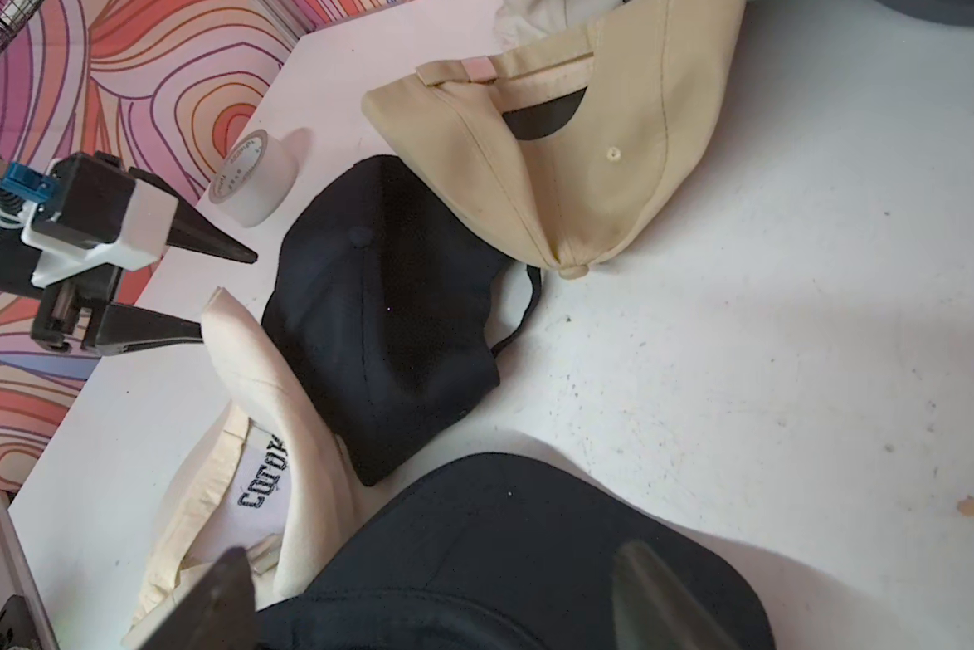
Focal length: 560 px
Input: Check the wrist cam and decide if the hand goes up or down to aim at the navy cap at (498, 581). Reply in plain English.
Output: It has to go down to point at the navy cap at (498, 581).
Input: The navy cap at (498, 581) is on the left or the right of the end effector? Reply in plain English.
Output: Right, that's it.
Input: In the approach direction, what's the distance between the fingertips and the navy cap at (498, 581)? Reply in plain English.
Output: Close to 94 mm.
